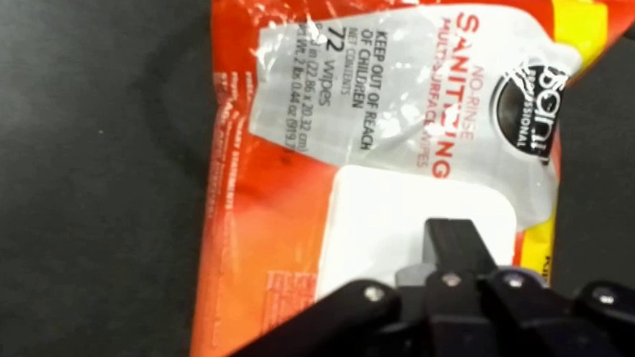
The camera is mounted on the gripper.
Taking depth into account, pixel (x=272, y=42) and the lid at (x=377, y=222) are 69 millimetres apart.
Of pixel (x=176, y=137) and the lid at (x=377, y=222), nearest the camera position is the lid at (x=377, y=222).
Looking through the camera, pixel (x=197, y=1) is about 212 millimetres away.
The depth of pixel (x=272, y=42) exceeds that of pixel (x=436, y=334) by 85 millimetres.
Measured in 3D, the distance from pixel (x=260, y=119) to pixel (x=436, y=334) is 105 millimetres.
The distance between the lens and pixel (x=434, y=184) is 179 millimetres.
